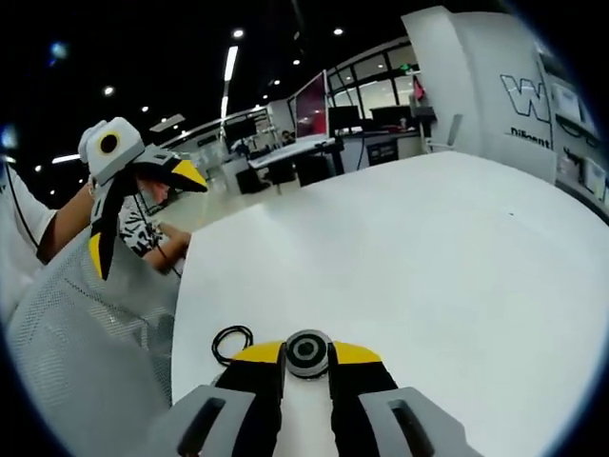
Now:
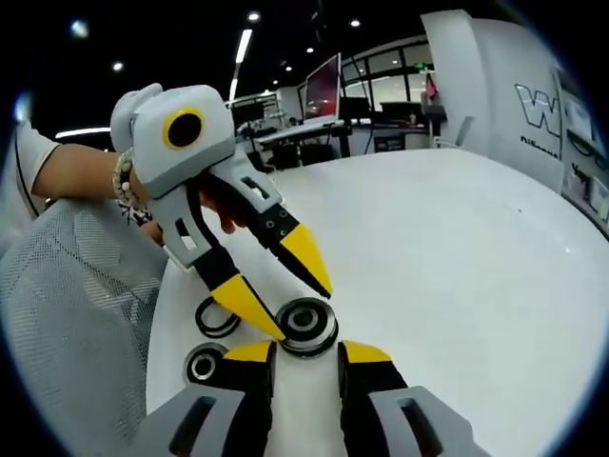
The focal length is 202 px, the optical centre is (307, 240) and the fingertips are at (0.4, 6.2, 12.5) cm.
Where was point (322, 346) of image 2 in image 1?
[323, 370]
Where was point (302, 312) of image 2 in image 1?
[304, 343]
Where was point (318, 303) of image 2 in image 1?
[317, 334]
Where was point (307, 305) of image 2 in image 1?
[309, 336]
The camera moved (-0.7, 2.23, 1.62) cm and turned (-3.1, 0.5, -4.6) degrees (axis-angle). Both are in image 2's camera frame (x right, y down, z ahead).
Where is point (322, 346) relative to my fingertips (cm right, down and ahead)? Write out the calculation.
Same point in image 1: (323, 370)
Lens distortion: too large to triangulate
Estimated depth ≈ 11.6 cm
Right of the camera ≈ 1.0 cm
Down from the camera ≈ 6.8 cm
Offset = (right, down, depth) - fingertips = (1.0, 6.8, 11.6) - (0.4, 6.2, 12.5) = (0.6, 0.6, -0.9) cm
If I closed now, would that point be between the fingertips? yes
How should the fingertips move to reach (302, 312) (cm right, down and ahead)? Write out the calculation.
Same point in image 1: (304, 343)
Lens distortion: too large to triangulate
Estimated depth ≈ 13.1 cm
Right of the camera ≈ -0.4 cm
Down from the camera ≈ 4.9 cm
Offset = (right, down, depth) - fingertips = (-0.4, 4.9, 13.1) - (0.4, 6.2, 12.5) = (-0.8, -1.3, 0.6) cm
If I closed now, would that point be between the fingertips? maybe
